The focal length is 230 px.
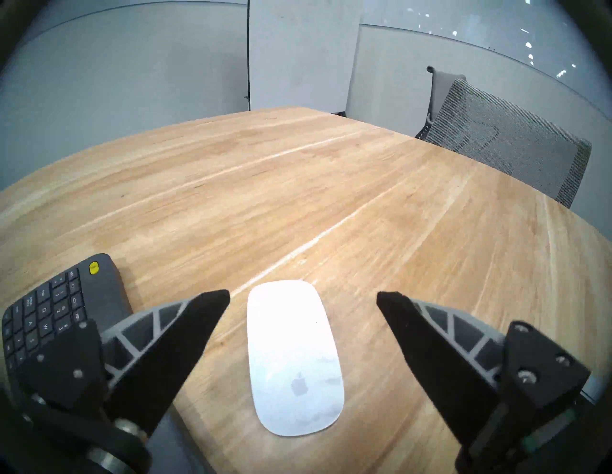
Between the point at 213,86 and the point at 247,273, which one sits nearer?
the point at 247,273

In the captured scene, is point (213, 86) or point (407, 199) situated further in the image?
point (213, 86)

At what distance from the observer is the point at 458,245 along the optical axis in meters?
0.27

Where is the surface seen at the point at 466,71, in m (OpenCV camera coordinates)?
(1.398, -1.365, 1.657)

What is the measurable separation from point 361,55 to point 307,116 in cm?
229.0

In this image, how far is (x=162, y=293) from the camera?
18.7 centimetres

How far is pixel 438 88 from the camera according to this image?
1164 millimetres

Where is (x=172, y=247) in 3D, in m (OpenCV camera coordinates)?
(-0.133, 0.016, 0.229)

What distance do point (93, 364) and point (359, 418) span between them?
150 mm

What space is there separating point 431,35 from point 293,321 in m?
2.63

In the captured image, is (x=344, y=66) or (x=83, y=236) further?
(x=344, y=66)

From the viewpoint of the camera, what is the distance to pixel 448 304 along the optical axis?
0.20 metres

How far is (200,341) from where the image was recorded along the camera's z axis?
0.282 ft

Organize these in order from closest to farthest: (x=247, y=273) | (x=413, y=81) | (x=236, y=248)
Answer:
(x=247, y=273), (x=236, y=248), (x=413, y=81)

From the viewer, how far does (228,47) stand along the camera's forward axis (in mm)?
1598

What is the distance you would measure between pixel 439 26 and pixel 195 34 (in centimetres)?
199.8

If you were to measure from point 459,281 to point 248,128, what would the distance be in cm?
51.9

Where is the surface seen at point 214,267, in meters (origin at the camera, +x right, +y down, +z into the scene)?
(-0.083, 0.033, 0.215)

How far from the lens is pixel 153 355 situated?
61mm

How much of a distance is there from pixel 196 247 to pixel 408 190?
322mm

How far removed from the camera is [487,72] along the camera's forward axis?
60.64 inches

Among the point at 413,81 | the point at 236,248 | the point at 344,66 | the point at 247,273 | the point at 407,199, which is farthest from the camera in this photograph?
the point at 344,66

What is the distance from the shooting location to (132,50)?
1178mm
